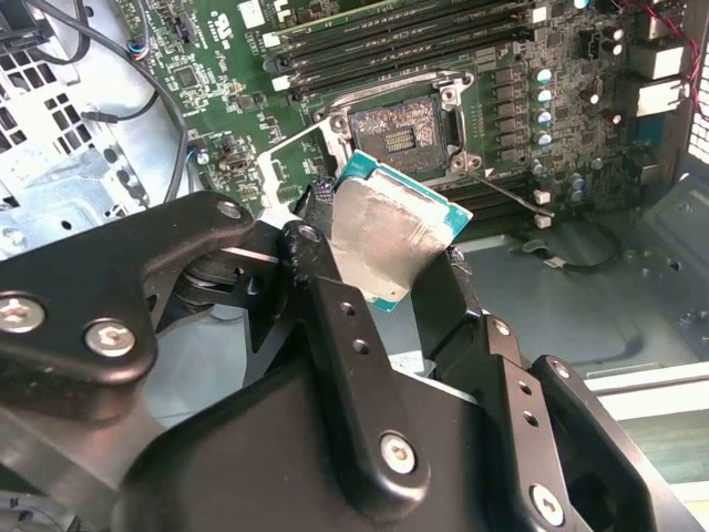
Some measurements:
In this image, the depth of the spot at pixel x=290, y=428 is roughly 7 cm.
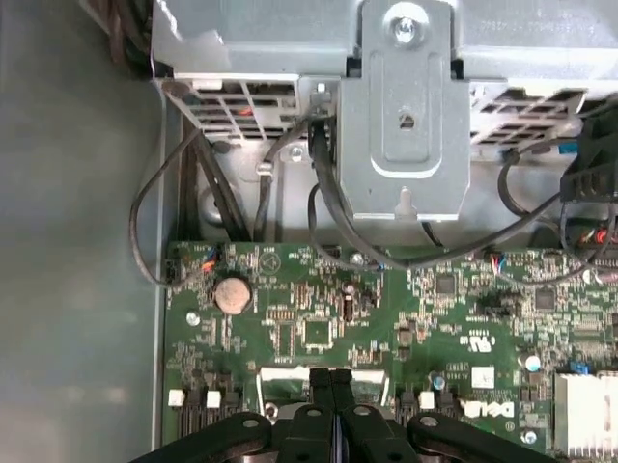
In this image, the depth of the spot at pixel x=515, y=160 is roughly 24 cm.
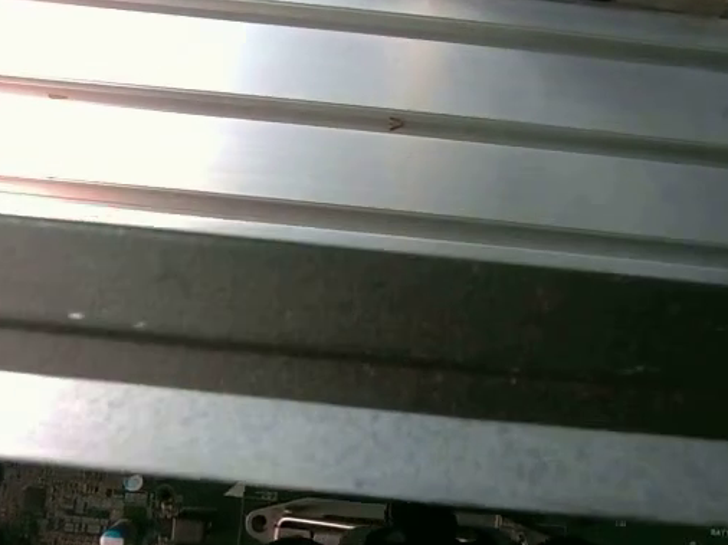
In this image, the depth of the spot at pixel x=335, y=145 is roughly 22 cm.
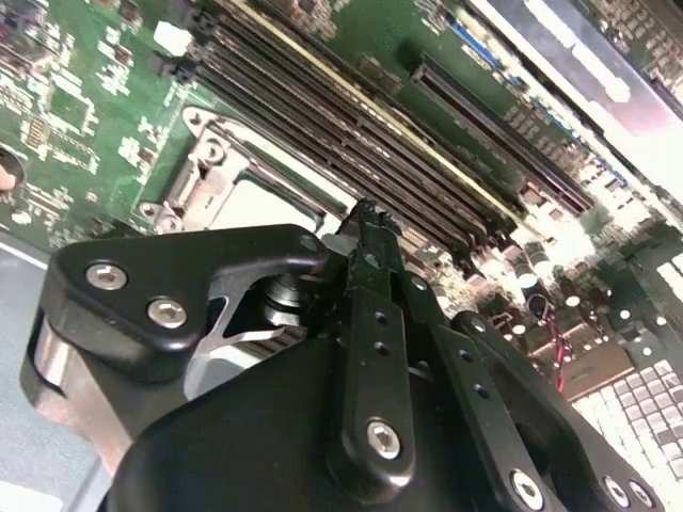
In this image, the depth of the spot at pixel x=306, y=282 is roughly 11 cm.
